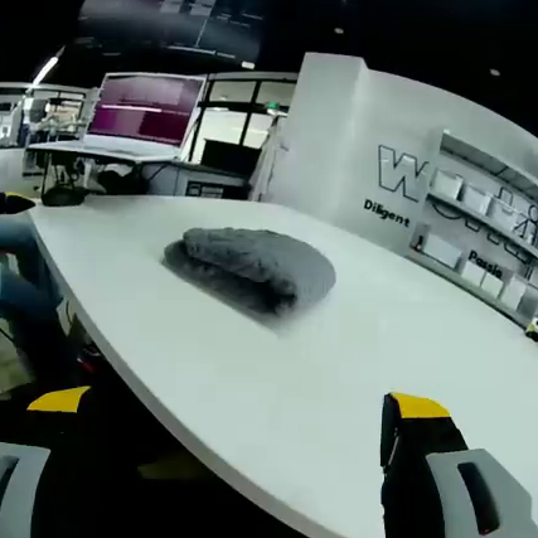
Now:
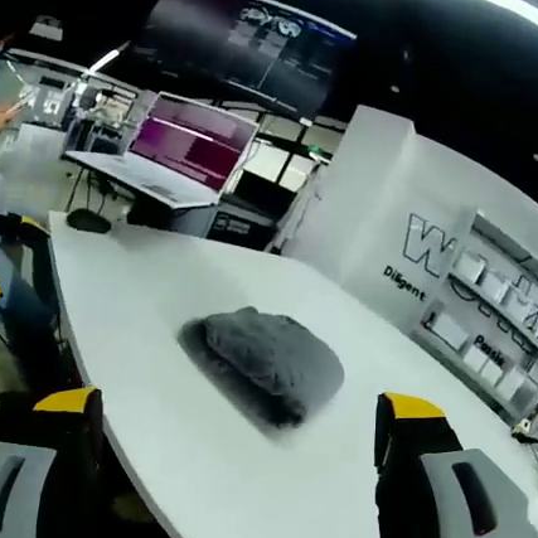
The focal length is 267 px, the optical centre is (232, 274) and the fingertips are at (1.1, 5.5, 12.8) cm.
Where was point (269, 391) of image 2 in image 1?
[255, 279]
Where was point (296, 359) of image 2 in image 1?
[277, 249]
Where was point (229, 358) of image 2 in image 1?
[211, 261]
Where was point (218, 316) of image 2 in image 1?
[195, 230]
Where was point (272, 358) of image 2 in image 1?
[251, 249]
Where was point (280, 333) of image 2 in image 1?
[259, 238]
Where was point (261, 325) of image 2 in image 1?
[240, 234]
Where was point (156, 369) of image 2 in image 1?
[144, 285]
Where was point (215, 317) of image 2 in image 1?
[192, 231]
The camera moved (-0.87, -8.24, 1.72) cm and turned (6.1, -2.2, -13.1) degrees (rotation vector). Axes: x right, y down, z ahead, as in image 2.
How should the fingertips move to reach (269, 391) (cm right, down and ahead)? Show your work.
Match in image 1: (255, 279)
Lens distortion: too large to triangulate
Depth by eye ~ 26.1 cm
Right of the camera ~ 3.8 cm
Down from the camera ~ 12.3 cm
Offset = (right, down, depth) - fingertips = (3.8, 12.3, 26.1) - (1.1, 5.5, 12.8) = (2.7, 6.8, 13.3) cm
Would closing now pinch that exact spot? no
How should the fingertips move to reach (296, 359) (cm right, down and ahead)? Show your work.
Match in image 1: (277, 249)
Lens distortion: too large to triangulate
Depth by eye ~ 31.2 cm
Right of the camera ~ 7.9 cm
Down from the camera ~ 10.5 cm
Offset = (right, down, depth) - fingertips = (7.9, 10.5, 31.2) - (1.1, 5.5, 12.8) = (6.8, 5.0, 18.4) cm
Would closing now pinch that exact spot? no
